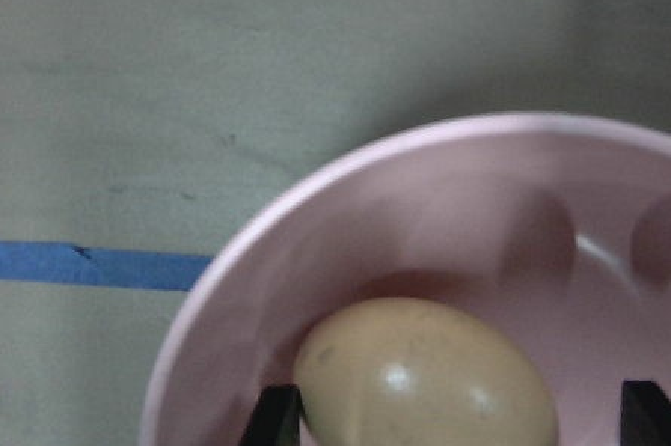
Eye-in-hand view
Need to align with the brown egg: what's my horizontal and vertical correction, in centimetres? -> Left 0.8 cm; up 1.2 cm.
Is the pink bowl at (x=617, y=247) found on the right side of the jaws from the camera's view? (Y/N) -> Y.
Estimate depth: the brown egg. Give it in centimetres. -> 13.8 cm.
Report the depth value at the pink bowl. Give it in centimetres. -> 15.9 cm.
How much should the hand move up or down, in its own frame, to line up with the pink bowl, in centimetres? -> Up 3.8 cm.
